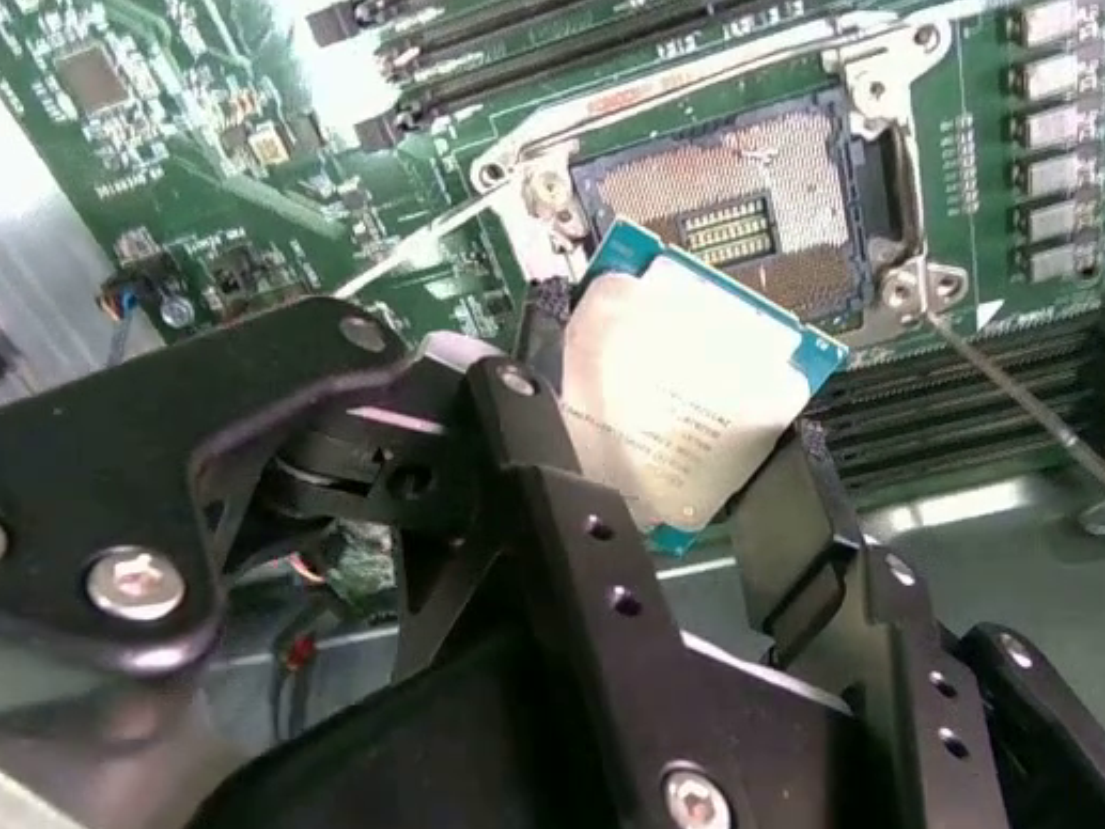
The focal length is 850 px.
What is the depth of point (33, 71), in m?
0.178
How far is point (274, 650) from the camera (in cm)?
26.4
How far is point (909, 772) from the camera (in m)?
0.082
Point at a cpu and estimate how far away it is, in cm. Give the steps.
Position in the image: (699, 381)
Edge pixels: (565, 326), (770, 450)
Span in pixels = √((770 - 565)² + (450 - 326)²) = 240 px
Actual span ≈ 4.4 cm
Depth = focal length × actual span / span in pixels = 850 × 4.4 / 240 = 15.6 cm
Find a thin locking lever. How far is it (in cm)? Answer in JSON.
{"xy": [1031, 411], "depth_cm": 21.4}
